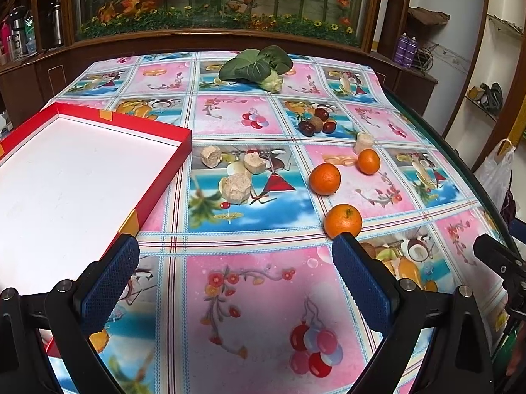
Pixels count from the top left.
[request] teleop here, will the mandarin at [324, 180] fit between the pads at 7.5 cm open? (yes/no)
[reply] yes
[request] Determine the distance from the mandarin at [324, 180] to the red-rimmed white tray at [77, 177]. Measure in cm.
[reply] 28.1 cm
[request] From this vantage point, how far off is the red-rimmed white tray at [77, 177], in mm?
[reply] 241 mm
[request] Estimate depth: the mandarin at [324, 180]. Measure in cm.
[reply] 24.4 cm
